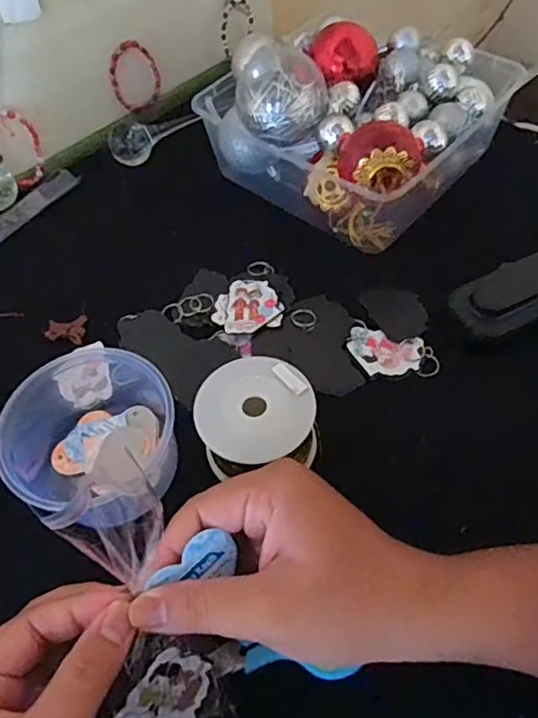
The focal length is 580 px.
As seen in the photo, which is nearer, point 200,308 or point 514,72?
point 200,308

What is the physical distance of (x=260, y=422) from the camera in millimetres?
318

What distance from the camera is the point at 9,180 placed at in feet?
1.650

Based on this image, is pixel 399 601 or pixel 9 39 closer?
pixel 399 601

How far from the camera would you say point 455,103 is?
1.398 feet

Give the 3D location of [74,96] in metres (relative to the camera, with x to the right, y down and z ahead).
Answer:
(-0.176, -0.237, 0.522)

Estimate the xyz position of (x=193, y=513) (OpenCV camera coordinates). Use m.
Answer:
(-0.034, 0.070, 0.260)

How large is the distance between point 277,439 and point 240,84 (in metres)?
0.267

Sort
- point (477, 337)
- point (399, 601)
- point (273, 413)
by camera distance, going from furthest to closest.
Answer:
1. point (477, 337)
2. point (273, 413)
3. point (399, 601)

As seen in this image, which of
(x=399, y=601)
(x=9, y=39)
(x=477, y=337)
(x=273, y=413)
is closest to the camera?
(x=399, y=601)

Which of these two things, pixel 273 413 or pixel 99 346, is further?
pixel 99 346

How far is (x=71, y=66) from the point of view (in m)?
0.507

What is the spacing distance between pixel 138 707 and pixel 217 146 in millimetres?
404

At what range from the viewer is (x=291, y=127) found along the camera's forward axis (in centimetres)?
41.9

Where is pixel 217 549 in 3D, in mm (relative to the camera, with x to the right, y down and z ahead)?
(-23, 86, 260)

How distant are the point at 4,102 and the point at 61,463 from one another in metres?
0.316

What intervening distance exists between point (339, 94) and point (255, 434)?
0.890 feet

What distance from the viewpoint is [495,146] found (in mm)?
515

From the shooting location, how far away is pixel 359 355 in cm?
39.1

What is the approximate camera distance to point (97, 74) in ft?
1.731

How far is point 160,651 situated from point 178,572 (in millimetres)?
41

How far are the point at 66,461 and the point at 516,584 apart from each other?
0.851 ft

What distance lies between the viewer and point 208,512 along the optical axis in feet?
0.848
